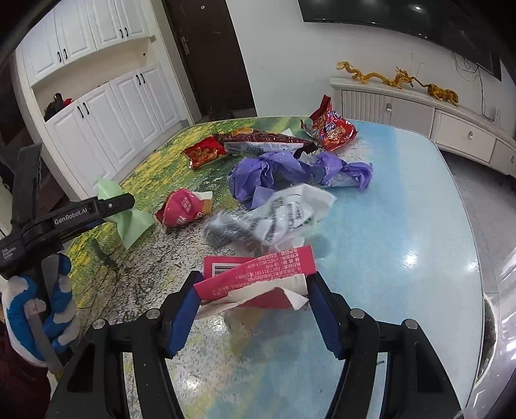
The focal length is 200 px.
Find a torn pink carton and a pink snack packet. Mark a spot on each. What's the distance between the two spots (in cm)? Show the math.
Torn pink carton: at (258, 274), depth ≈ 10.1 cm
Pink snack packet: at (184, 209), depth ≈ 19.6 cm
Offset across the image ≈ 8.5 cm
Depth offset = 19.6 - 10.1 = 9.5 cm
Distance = √(offset across the image² + depth offset²) = √(8.5² + 9.5²) = 12.7 cm
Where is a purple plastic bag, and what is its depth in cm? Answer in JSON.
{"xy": [290, 174], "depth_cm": 19.4}
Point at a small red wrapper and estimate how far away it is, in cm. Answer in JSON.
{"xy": [205, 155], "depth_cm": 27.6}
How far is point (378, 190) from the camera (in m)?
0.183
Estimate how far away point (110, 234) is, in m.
0.243
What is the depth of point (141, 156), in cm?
169.0
